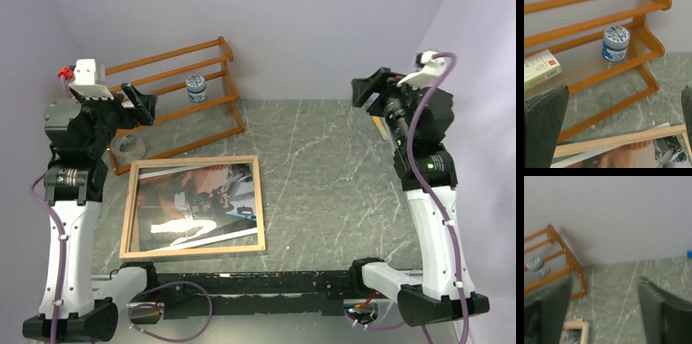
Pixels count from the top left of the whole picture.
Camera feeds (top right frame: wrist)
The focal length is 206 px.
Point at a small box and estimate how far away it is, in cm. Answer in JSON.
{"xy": [530, 71], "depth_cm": 42.4}
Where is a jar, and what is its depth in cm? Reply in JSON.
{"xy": [615, 42], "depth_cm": 48.3}
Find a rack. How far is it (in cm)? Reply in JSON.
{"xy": [550, 35], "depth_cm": 35.7}
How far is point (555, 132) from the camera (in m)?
0.125
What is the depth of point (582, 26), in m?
0.385
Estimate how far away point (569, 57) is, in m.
0.517
